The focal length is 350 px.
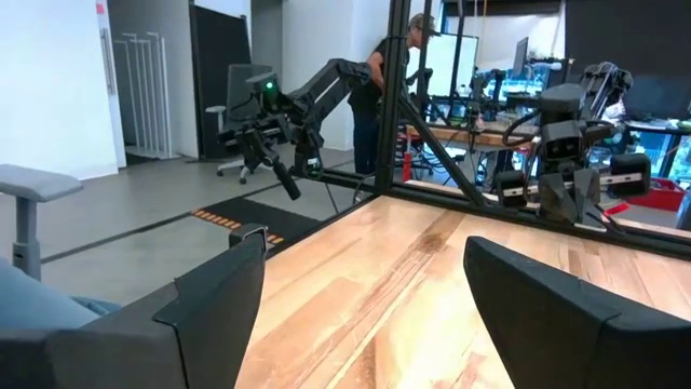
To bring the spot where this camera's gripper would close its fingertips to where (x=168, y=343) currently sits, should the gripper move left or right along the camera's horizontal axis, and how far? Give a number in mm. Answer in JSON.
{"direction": "left", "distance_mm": 38}

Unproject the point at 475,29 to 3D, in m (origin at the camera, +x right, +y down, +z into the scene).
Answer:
(1.833, -2.245, 4.828)

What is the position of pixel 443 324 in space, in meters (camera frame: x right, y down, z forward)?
(0.111, 0.148, 0.388)

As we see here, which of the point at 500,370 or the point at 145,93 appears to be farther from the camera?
the point at 145,93

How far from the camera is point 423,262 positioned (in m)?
0.529

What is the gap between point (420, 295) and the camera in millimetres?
442

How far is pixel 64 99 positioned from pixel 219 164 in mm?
1566

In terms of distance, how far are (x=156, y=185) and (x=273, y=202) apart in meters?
1.253

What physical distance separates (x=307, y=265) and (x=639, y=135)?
5058 millimetres

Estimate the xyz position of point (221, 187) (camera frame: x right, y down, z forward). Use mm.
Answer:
(-1175, -41, 3383)

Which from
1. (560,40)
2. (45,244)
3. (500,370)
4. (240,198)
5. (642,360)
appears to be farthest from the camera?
(560,40)

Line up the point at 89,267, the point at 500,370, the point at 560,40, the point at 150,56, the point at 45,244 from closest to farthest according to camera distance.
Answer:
the point at 500,370, the point at 89,267, the point at 45,244, the point at 150,56, the point at 560,40

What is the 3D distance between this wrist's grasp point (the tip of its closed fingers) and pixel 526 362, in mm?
48

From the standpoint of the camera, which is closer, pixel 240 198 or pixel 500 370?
pixel 500 370

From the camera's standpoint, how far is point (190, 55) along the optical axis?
3814 millimetres

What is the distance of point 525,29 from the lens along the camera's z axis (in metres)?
4.588

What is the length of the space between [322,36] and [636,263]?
15.385 ft

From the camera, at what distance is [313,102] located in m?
0.925

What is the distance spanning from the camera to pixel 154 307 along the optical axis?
64mm

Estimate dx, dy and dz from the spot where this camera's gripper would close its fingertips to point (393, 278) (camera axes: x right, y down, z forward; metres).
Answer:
(0.058, 0.100, 0.370)

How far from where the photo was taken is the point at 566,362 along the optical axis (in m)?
0.067

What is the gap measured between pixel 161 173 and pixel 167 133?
0.669m

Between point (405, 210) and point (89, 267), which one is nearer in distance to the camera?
point (405, 210)

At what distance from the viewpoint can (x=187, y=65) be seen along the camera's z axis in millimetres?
3860

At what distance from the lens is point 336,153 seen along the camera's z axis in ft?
16.486

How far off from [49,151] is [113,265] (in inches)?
75.67

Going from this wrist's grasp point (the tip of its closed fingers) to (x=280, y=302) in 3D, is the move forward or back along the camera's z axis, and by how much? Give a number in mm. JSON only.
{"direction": "forward", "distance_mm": 305}
